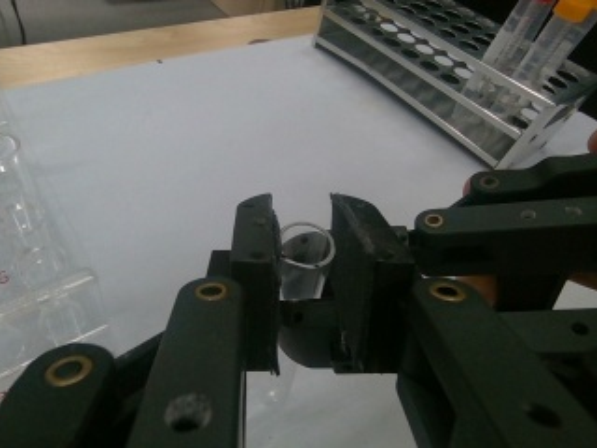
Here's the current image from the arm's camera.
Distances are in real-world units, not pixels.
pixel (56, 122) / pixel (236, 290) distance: 281 mm.
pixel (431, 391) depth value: 74 mm.
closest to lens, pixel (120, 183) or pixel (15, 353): Pixel (15, 353).
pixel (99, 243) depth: 225 mm.
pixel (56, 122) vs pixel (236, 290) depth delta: 209 mm.
